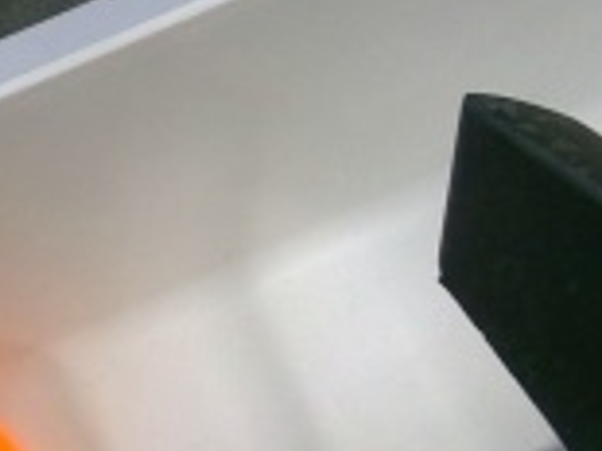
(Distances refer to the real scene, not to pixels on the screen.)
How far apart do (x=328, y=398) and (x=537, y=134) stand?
0.134m

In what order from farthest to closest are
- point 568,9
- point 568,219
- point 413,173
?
point 413,173 → point 568,9 → point 568,219

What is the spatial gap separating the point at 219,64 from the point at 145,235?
52mm

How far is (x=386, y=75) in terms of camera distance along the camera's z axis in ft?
0.633

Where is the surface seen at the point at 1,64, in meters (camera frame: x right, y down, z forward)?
(-0.101, -0.055, 0.273)

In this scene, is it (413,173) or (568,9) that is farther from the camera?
(413,173)

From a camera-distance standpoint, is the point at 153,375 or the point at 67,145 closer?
the point at 67,145

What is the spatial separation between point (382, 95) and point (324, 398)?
0.251ft

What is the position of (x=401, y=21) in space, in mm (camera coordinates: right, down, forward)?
(20, -43, 182)

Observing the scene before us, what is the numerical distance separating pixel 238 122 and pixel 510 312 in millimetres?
96

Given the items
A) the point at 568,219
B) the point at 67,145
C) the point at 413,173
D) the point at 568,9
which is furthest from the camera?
the point at 413,173

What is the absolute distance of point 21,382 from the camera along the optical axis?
0.213m

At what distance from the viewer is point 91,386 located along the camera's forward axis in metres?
0.221

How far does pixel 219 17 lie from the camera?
0.157 m

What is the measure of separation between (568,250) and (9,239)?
0.409ft

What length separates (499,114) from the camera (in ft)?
0.332

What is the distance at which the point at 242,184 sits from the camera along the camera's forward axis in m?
0.200

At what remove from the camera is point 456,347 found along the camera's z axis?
223 millimetres

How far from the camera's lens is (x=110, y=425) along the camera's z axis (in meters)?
0.218

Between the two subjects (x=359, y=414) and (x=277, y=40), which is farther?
(x=359, y=414)

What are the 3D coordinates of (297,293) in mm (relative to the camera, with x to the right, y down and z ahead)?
(-2, 18, 231)

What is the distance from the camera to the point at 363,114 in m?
0.200

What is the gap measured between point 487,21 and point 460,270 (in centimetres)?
10.1
